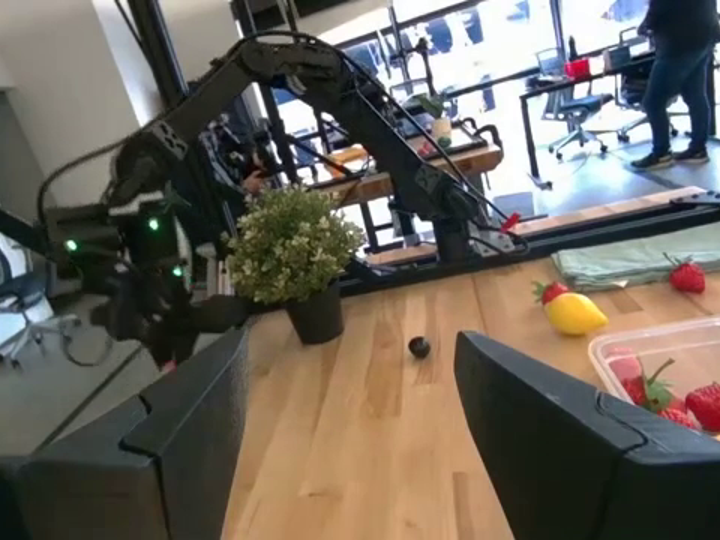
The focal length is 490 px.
I'm aiming for the red strawberry seen at [716, 402]: left or right from here? right
In the wrist cam, what up/down offset separates the end effector's pointing axis from the red strawberry seen at [716, 402], in centimeters? Digits only. Use signs: + is down. 15
Moving forward 25 cm along where it's aimed, does the hand stay short of the red strawberry seen at [716, 402]? True or false? false
